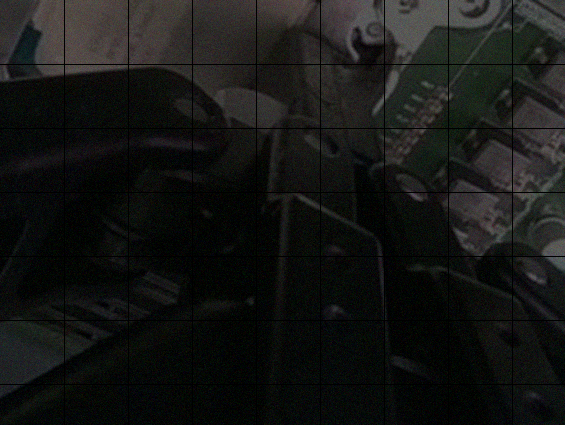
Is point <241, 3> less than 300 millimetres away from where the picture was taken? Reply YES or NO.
YES
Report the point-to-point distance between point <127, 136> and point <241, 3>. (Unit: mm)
Roughly 54 millimetres
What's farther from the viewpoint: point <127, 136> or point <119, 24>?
Point <119, 24>
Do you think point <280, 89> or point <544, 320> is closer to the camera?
Point <544, 320>
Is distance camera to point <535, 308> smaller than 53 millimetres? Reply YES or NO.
NO
